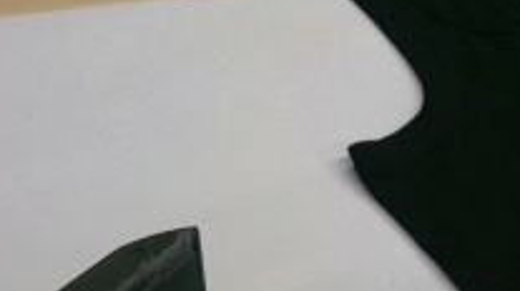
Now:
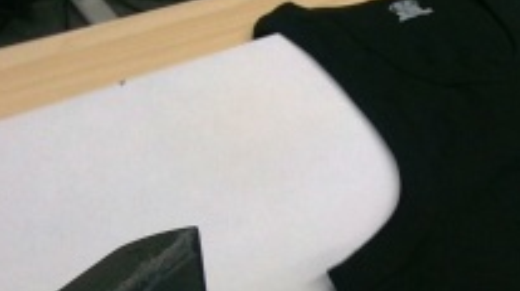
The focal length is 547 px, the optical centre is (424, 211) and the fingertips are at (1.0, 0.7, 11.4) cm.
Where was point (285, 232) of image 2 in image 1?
[312, 121]
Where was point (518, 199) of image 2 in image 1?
out of view
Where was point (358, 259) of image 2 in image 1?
[379, 147]
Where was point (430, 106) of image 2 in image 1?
[458, 45]
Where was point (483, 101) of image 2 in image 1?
[508, 48]
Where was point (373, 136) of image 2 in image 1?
[401, 61]
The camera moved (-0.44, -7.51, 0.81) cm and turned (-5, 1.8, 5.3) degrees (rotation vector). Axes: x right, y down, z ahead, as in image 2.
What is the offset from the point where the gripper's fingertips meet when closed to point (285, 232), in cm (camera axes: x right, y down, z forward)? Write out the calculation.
In image 1: (312, 121)
Lens distortion: small
With the camera's turn undone = (312, 121) rotated by (5, -1.8, -5.3) degrees = (282, 82)
Shift in y = 82 - 232 = -150 px
Pixels from centre = 82 - 211 = -129 px
Depth = (focal length * move down - pixels from centre * move ahead) / shift = (547 * (-7.51) - (-129) * 0.81) / (-150) = (-4107.97 - (-104.49)) / (-150) = -4003.48 / (-150) = 26.7 cm
Right of the camera = (x - centre x) * depth / focal length = (285 - 424) * 26.7 / 547 = -6.8 cm
Down from the camera = (y - centre y) * depth / focal length = (232 - 211) * 26.7 / 547 = 1.0 cm
From the fingertips = (right, down, depth) - fingertips = (-6.8, 1.0, 26.7) - (1.0, 0.7, 11.4) = (-7.8, 0.3, 15.3) cm
Is that point where the fingertips would close? no
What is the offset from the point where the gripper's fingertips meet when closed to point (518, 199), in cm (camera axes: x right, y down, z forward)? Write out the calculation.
In image 1: out of view, so can't triangulate
Depth by eye ≈ 30.0 cm
Right of the camera = (x - centre x) * depth / focal length = (518 - 424) * 30.0 / 547 = 5.2 cm
Down from the camera = (y - centre y) * depth / focal length = (199 - 211) * 30.0 / 547 = -0.7 cm
From the fingertips = (right, down, depth) - fingertips = (5.2, -0.7, 30.0) - (1.0, 0.7, 11.4) = (4.2, -1.4, 18.6) cm
Is that point where the fingertips would close? no
